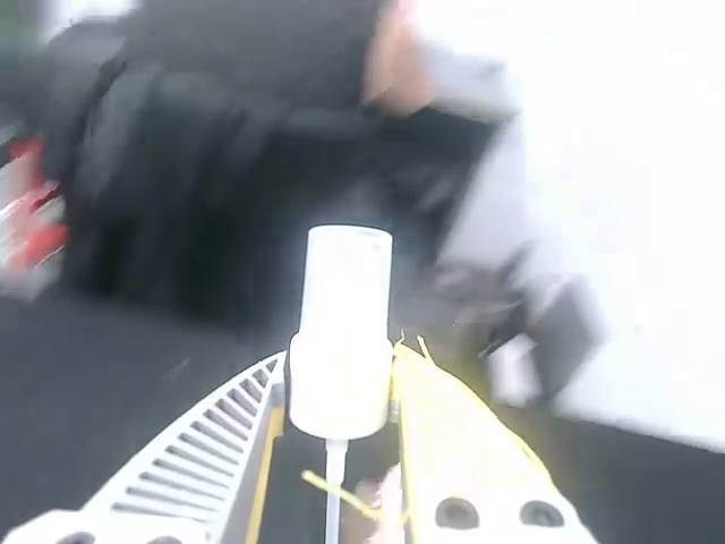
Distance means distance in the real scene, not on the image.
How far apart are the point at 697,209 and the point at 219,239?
3.052 feet

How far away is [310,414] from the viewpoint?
12.3cm

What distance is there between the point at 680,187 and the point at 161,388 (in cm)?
107.4

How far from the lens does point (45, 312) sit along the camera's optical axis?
0.52 meters

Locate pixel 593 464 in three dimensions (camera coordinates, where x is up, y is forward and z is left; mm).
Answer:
(-203, 527, -248)

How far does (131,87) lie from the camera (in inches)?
25.40

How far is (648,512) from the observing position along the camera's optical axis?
1.629 ft

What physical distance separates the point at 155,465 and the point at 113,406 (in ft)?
1.37

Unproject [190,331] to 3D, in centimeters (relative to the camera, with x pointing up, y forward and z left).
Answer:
(-7.0, 54.0, 16.6)

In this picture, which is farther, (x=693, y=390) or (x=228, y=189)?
(x=693, y=390)

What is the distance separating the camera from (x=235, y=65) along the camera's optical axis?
0.68 m

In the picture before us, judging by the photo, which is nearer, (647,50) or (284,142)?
(284,142)

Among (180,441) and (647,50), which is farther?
(647,50)

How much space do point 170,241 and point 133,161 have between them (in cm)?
12.2

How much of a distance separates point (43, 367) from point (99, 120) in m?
0.35

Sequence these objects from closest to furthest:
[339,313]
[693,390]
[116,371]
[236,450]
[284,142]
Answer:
[236,450], [339,313], [116,371], [284,142], [693,390]

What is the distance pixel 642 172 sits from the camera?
114.1 centimetres

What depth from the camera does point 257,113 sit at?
0.67 metres

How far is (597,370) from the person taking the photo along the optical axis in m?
1.21

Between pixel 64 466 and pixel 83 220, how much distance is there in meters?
0.44

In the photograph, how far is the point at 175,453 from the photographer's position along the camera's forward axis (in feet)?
0.29

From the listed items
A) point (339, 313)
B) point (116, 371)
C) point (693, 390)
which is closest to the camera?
point (339, 313)

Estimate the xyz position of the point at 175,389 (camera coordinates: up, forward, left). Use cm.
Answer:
(-11.6, 48.1, 16.2)
